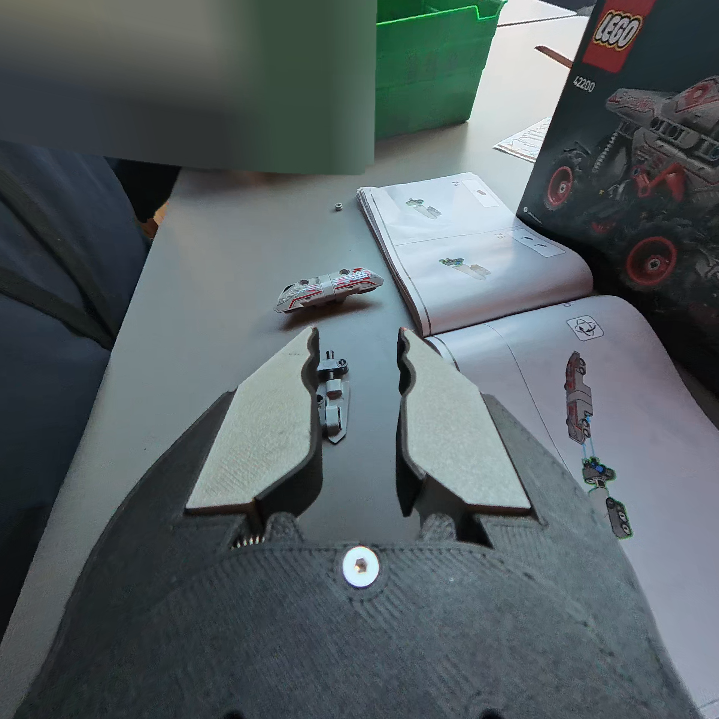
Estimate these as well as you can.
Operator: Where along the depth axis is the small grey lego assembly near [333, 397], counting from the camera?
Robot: 19.0 cm
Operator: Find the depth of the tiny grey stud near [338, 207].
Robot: 30.3 cm
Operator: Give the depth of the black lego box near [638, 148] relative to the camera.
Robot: 17.0 cm
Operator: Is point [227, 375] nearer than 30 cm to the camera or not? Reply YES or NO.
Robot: YES
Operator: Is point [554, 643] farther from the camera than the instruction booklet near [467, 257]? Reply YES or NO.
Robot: NO
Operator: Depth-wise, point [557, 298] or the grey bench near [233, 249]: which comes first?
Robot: point [557, 298]
